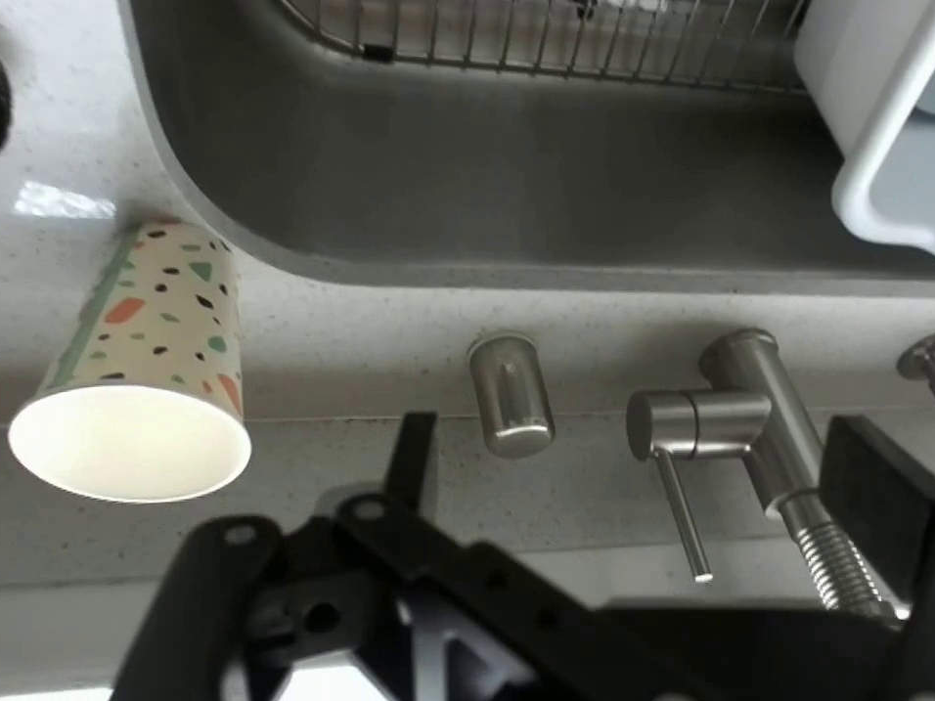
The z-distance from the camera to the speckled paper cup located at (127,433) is 30.9 cm.
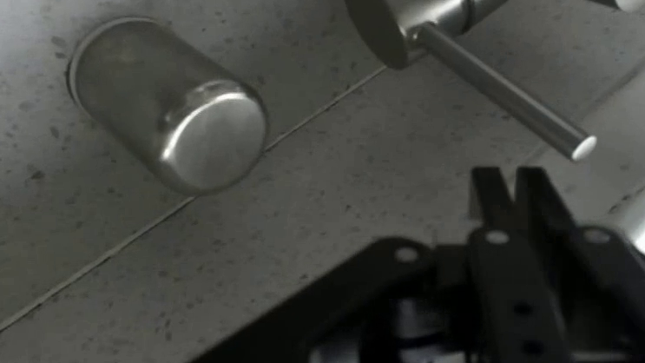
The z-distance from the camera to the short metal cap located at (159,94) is 20.2 cm.
